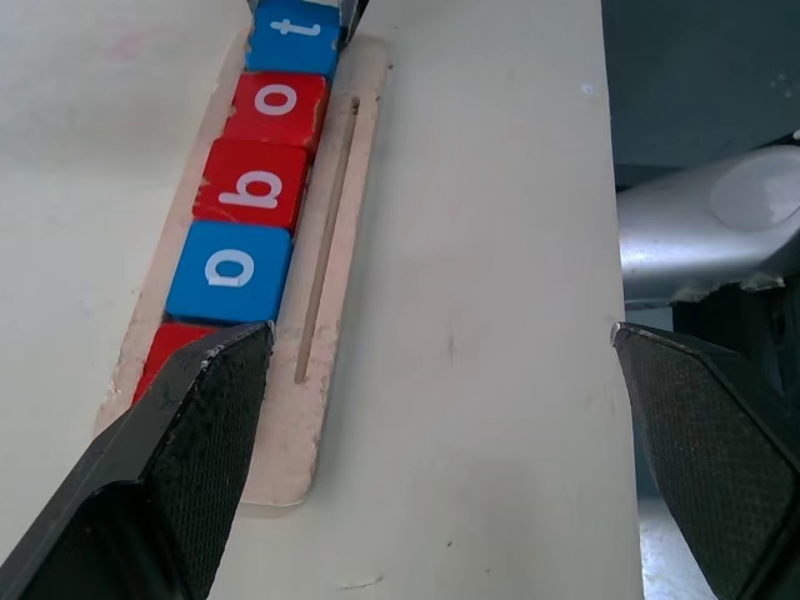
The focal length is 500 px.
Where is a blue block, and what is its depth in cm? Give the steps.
Location: (229, 280)
Endpoints: (178, 267), (283, 279)
Span in the image = sqrt((283 - 178)**2 + (279 - 267)**2) = 106 px
True span ~ 3.1 cm
Depth = focal length * true span / span in the image = 500 * 3.1 / 106 = 14.6 cm
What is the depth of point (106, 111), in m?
0.177
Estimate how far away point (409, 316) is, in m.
0.151
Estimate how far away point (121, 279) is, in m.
0.152
